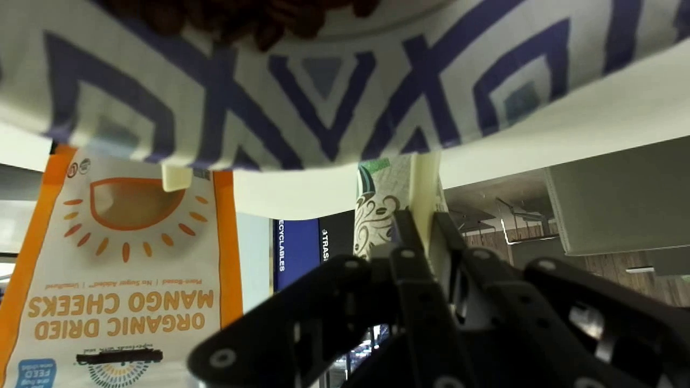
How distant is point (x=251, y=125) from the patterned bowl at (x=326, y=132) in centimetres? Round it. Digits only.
2
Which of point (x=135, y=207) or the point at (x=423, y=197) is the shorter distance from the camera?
point at (x=423, y=197)
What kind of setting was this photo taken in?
It was taken indoors, with a white surface holding the items and a larger room behind.
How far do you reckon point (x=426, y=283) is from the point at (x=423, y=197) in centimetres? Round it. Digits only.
6
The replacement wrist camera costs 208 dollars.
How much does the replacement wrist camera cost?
The replacement wrist camera costs 208 dollars.
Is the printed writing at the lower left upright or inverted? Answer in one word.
Inverted
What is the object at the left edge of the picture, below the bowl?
It is a bag of organic dried mango cheeks.
